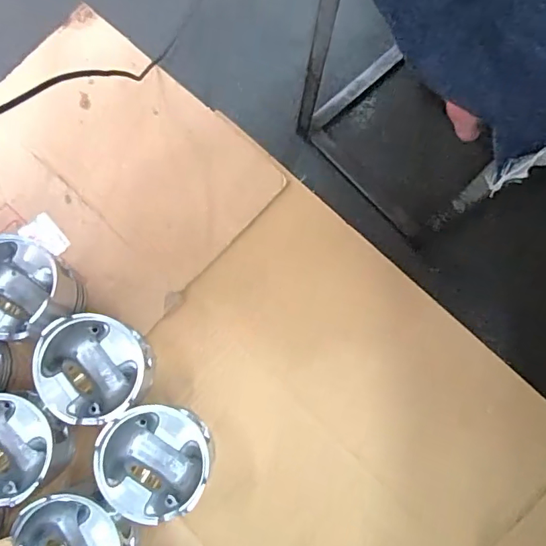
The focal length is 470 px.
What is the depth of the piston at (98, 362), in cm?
51.9
